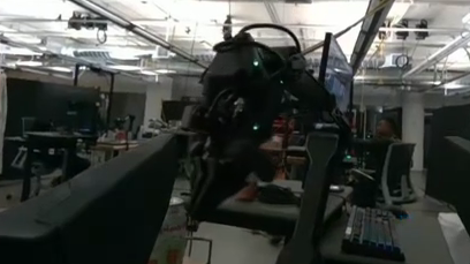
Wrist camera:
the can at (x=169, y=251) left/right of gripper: left
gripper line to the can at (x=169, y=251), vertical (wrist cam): 30.7 cm down
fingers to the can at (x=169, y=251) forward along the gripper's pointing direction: 27.9 cm
